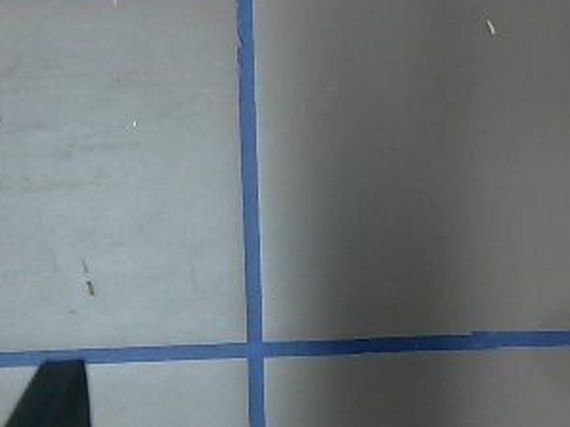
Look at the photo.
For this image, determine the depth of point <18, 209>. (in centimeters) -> The camera is 55.4 centimeters from point <18, 209>.
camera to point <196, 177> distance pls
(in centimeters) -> About 55.1 centimeters.
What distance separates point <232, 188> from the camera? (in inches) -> Looks like 21.7 inches.
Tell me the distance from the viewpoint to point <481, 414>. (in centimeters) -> Roughly 58.1 centimeters from the viewpoint.
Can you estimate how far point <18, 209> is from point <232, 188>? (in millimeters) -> About 133 millimeters apart.
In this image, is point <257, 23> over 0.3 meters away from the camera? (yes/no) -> yes
